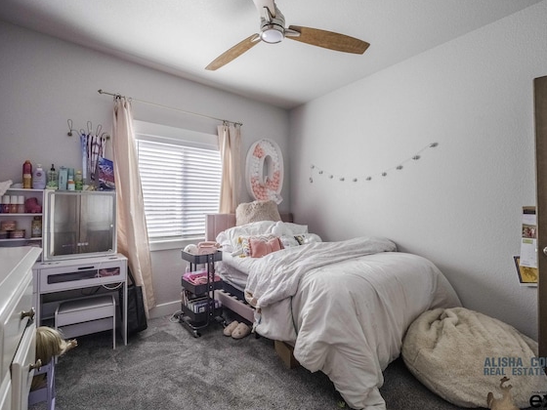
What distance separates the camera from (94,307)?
7.06 feet

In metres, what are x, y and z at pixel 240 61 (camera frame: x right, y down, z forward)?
(-0.34, -1.47, 2.80)

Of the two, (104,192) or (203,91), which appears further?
(203,91)

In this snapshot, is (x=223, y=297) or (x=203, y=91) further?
(x=203, y=91)

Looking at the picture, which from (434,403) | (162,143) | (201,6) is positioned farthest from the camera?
(162,143)

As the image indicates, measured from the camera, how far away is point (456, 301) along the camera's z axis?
95.8 inches

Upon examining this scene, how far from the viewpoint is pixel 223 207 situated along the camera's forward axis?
3483 millimetres

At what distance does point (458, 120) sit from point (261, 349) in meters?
2.65

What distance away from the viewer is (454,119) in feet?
8.36

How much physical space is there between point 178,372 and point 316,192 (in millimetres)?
2653

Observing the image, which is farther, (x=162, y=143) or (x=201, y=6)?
(x=162, y=143)

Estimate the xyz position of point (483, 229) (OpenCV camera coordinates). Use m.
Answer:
(1.79, 0.21, 2.38)

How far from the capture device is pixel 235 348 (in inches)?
89.0

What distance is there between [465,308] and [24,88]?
4126 millimetres

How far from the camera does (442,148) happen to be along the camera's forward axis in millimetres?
2614

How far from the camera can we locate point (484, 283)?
237 cm

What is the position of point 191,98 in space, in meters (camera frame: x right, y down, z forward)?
(-0.97, -1.27, 3.26)

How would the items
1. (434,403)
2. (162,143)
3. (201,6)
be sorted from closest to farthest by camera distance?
(434,403), (201,6), (162,143)

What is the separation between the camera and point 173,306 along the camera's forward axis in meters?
3.06

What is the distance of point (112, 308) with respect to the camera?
223cm

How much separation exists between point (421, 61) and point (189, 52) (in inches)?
89.8

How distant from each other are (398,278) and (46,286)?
2.54 m

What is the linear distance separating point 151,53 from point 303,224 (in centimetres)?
276
